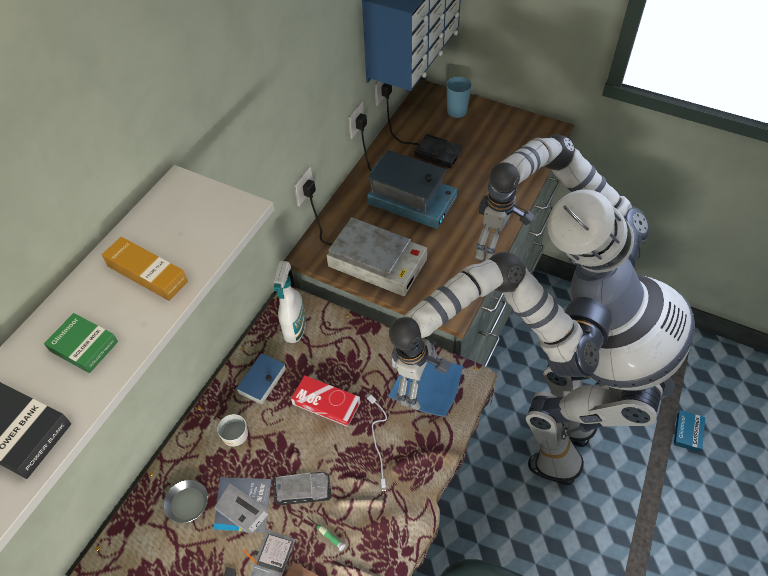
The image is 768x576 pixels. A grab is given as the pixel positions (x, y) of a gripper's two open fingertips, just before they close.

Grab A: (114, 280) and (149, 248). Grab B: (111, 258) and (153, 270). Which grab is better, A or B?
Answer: A

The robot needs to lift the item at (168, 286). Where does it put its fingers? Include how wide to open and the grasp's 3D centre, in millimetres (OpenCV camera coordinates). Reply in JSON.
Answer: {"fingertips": [[131, 290], [164, 257]], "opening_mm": 86, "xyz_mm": [-420, -26, 1286]}

